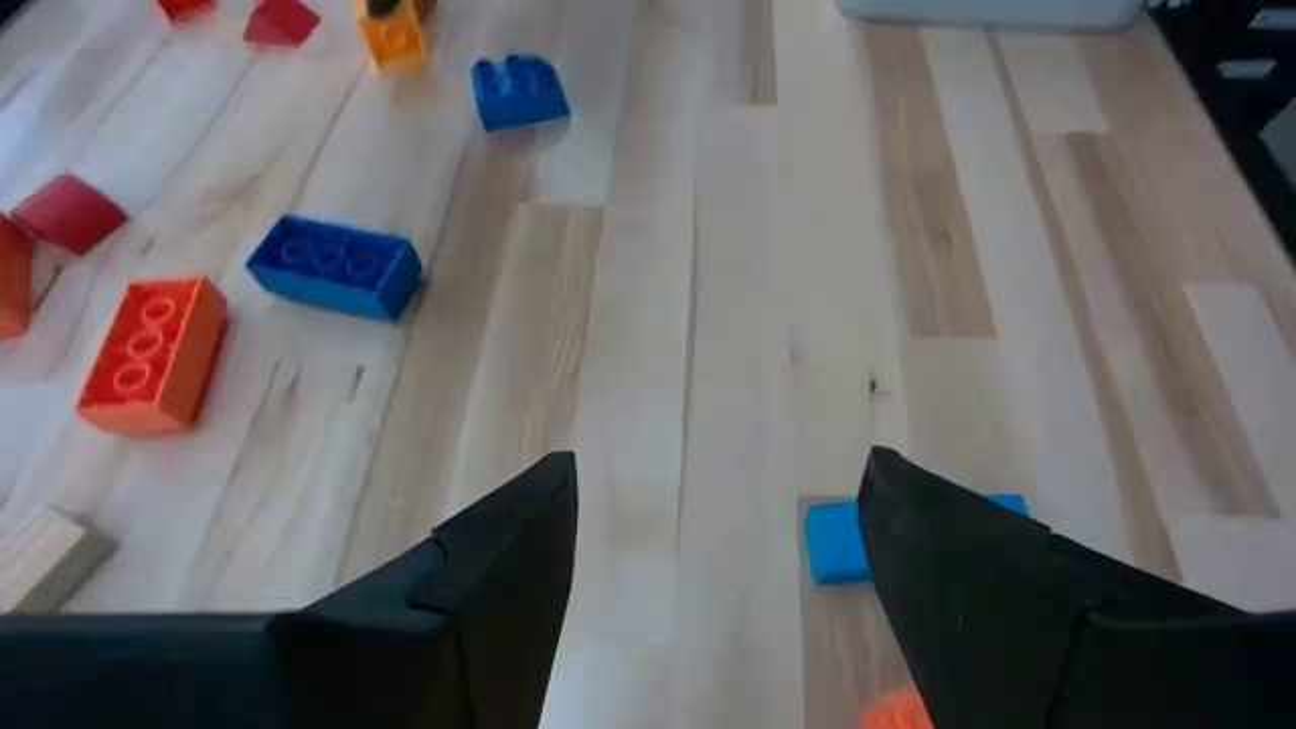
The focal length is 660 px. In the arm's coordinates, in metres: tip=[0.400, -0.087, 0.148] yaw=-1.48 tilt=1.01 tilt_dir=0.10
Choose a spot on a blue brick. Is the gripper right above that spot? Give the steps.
Blue brick: pixel (835, 539)
Spot straight below the gripper: (689, 676)
Error right in the picture ≈ 0.050 m
Error up in the picture ≈ 0.040 m
Picture right, in the arm's axes = (cos(yaw), sin(yaw)) = (cos(-1.48), sin(-1.48)) = (0.091, -0.996)
Picture up, in the arm's axes = (-sin(yaw), cos(yaw)) = (0.996, 0.091)
Move = error right · picture right + error up · picture up = 0.050 · (0.091, -0.996) + 0.040 · (0.996, 0.091) = (0.044, -0.046) m
New position = tip + move = (0.400, -0.087) + (0.044, -0.046) = (0.444, -0.133) m
Length of the move = √(0.044² + (-0.046)²) = 0.064 m
Lined up (within 0.02 m)? 0.064 ≥ 0.02, so no
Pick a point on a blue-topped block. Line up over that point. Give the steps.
Blue-topped block: pixel (335, 266)
Spot straight below the gripper: (689, 676)
Error right in the picture ≈ -0.149 m
Error up in the picture ≈ 0.154 m
Picture right, in the arm's axes = (cos(yaw), sin(yaw)) = (cos(-1.48), sin(-1.48)) = (0.091, -0.996)
Picture up, in the arm's axes = (-sin(yaw), cos(yaw)) = (0.996, 0.091)
Move = error right · picture right + error up · picture up = -0.149 · (0.091, -0.996) + 0.154 · (0.996, 0.091) = (0.140, 0.162) m
New position = tip + move = (0.400, -0.087) + (0.140, 0.162) = (0.540, 0.075) m
Length of the move = √(0.140² + 0.162²) = 0.214 m
Lined up already (within 0.02 m)? 0.214 ≥ 0.02, so no
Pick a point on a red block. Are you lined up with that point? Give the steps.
Red block: pixel (69, 215)
Spot straight below the gripper: (689, 676)
Error right in the picture ≈ -0.288 m
Error up in the picture ≈ 0.193 m
Picture right, in the arm's axes = (cos(yaw), sin(yaw)) = (cos(-1.48), sin(-1.48)) = (0.091, -0.996)
Picture up, in the arm's axes = (-sin(yaw), cos(yaw)) = (0.996, 0.091)
Move = error right · picture right + error up · picture up = -0.288 · (0.091, -0.996) + 0.193 · (0.996, 0.091) = (0.166, 0.304) m
New position = tip + move = (0.400, -0.087) + (0.166, 0.304) = (0.566, 0.217) m
Length of the move = √(0.166² + 0.304²) = 0.346 m
Lined up (within 0.02 m)? 0.346 ≥ 0.02, so no
